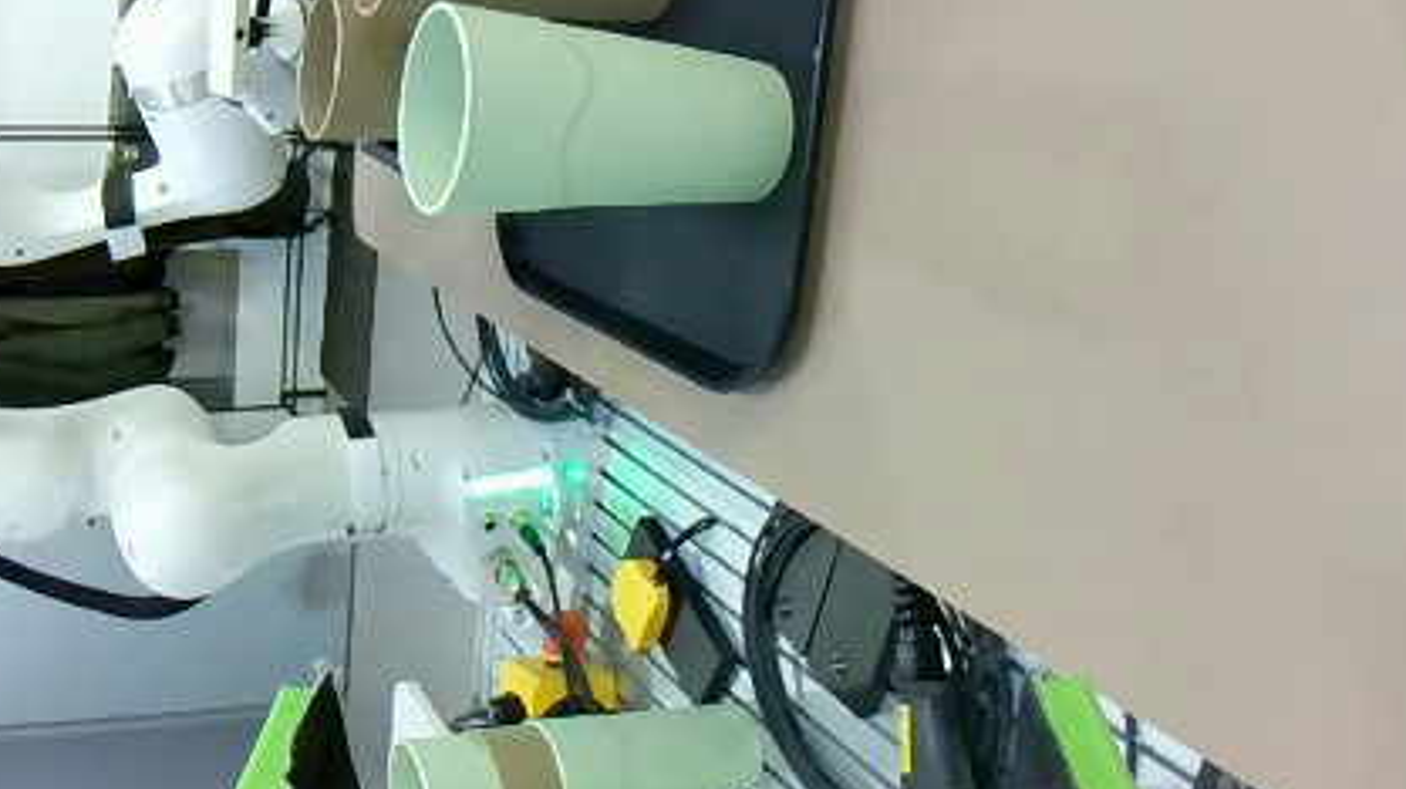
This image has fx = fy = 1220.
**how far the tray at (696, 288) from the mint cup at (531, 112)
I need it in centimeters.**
about 17.6 centimeters

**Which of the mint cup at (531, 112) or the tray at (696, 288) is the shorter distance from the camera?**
the mint cup

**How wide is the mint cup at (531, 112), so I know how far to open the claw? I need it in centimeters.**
about 7.1 centimeters

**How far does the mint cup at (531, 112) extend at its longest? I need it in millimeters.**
about 173 millimeters

